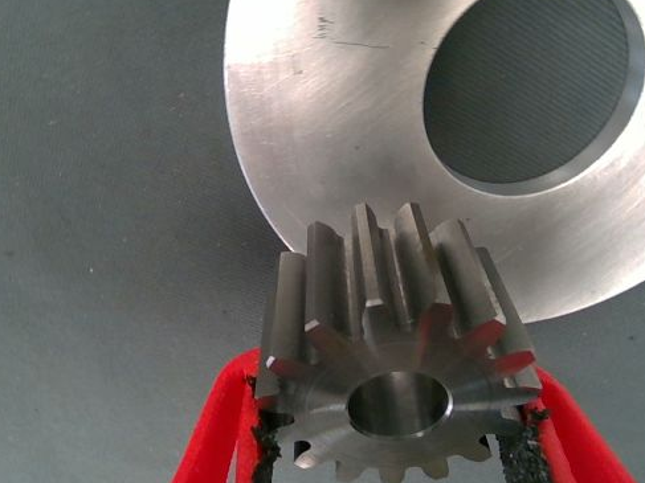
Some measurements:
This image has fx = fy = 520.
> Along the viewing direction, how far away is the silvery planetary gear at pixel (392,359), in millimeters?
The camera is 71 millimeters from the silvery planetary gear at pixel (392,359).
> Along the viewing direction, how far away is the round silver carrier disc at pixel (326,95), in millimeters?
The camera is 111 millimeters from the round silver carrier disc at pixel (326,95).
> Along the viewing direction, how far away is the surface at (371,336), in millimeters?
The camera is 69 millimeters from the surface at (371,336).
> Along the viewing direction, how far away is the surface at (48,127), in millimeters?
The camera is 119 millimeters from the surface at (48,127).
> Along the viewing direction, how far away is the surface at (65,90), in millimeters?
The camera is 115 millimeters from the surface at (65,90).
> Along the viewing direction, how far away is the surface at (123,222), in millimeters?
The camera is 133 millimeters from the surface at (123,222).
